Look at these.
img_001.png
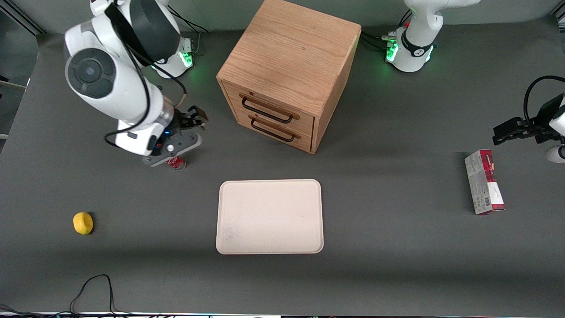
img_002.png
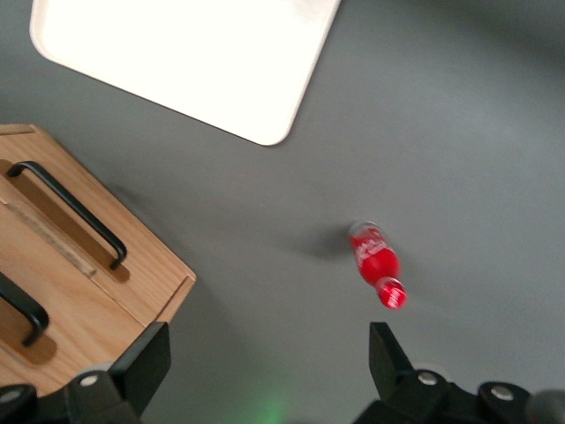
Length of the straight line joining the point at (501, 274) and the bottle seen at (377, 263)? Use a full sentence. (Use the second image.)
From the point at (501, 274) to the bottle seen at (377, 263) it is 0.286 m.
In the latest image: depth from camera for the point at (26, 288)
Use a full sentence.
From the lens, the point at (26, 288) is about 0.330 m away.
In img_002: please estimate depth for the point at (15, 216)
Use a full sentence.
The camera is separated from the point at (15, 216) by 0.376 m.
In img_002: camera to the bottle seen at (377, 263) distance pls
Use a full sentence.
The depth of the bottle seen at (377, 263) is 0.417 m.
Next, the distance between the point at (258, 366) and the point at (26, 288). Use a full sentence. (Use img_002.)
The 3D distance between the point at (258, 366) and the point at (26, 288) comes to 0.426 m.
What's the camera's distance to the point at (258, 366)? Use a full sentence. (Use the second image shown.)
The point at (258, 366) is at a depth of 0.637 m.
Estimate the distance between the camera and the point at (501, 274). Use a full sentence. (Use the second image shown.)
Relative to the camera, the point at (501, 274) sits at a depth of 0.559 m.
